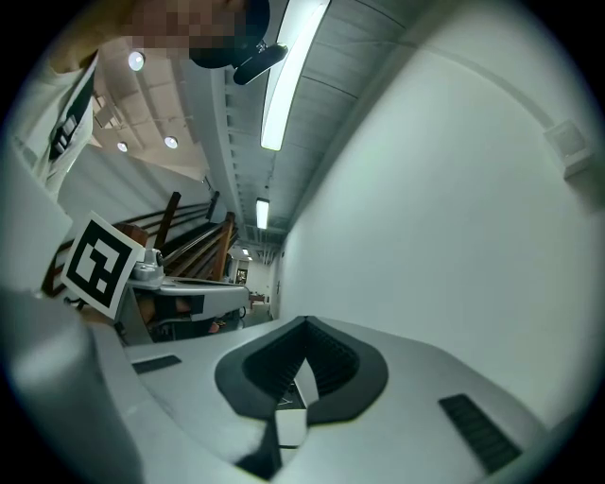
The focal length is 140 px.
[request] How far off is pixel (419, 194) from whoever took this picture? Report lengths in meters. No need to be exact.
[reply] 0.36 m, roughly.
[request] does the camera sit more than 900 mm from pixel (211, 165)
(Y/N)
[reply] Y.
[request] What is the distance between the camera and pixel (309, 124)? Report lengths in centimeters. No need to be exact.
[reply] Approximately 118 cm.
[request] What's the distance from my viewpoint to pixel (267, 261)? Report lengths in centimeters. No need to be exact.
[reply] I'd estimate 419 cm.
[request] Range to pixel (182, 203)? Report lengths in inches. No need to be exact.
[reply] Approximately 118 in.
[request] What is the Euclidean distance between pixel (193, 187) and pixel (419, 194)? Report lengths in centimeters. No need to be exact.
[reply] 472 cm
